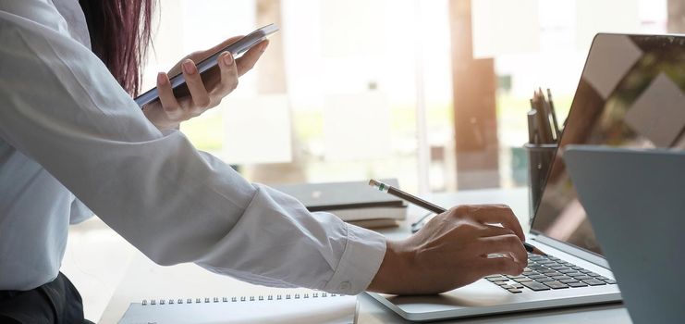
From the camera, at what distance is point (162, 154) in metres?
0.83

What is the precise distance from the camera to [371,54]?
13.1ft

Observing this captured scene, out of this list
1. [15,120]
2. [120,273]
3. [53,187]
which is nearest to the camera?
[15,120]

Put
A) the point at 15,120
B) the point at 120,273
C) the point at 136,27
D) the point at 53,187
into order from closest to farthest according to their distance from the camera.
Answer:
the point at 15,120
the point at 53,187
the point at 136,27
the point at 120,273

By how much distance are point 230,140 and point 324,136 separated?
0.42m

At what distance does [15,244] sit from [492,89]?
10.8 feet

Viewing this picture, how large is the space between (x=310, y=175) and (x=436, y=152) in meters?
0.60

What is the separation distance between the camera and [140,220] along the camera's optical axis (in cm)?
82

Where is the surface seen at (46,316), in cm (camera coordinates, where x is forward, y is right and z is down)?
(100, -33, 17)

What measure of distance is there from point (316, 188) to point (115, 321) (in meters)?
0.72

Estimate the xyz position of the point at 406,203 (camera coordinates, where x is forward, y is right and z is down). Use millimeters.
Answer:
(1604, 115, 74)

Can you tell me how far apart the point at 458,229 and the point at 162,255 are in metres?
0.32

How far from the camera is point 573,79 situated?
162 inches

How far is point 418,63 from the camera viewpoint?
13.3 ft

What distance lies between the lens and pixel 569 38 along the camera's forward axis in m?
4.06

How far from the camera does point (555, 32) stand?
13.3 feet

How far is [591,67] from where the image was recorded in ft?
4.07

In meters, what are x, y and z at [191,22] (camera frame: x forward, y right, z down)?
(3.90, -0.66, -0.61)

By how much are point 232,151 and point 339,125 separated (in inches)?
19.4

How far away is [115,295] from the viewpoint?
1137 millimetres

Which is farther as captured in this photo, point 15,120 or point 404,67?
point 404,67

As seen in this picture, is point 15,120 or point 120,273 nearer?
point 15,120

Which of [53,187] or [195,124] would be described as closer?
[53,187]
